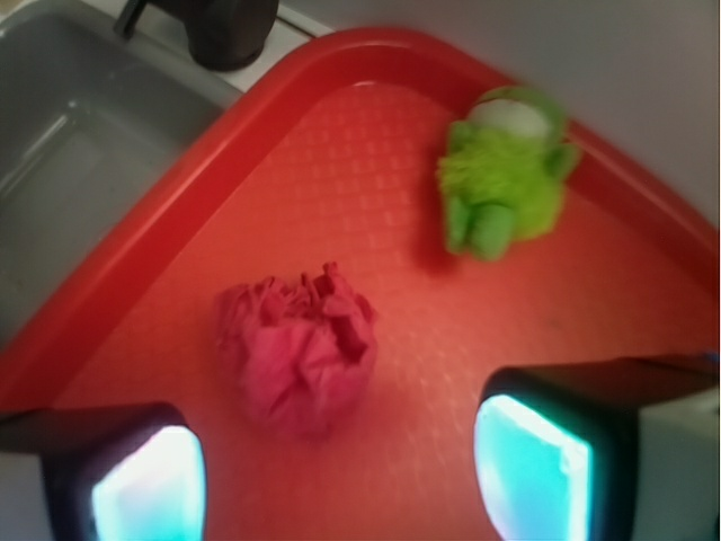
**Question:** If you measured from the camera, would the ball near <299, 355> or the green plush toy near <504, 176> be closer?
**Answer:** The ball is closest.

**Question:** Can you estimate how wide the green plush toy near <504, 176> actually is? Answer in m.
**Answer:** About 0.042 metres across.

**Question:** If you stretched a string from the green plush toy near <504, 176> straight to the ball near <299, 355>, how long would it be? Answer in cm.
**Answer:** Somewhere around 8.6 centimetres.

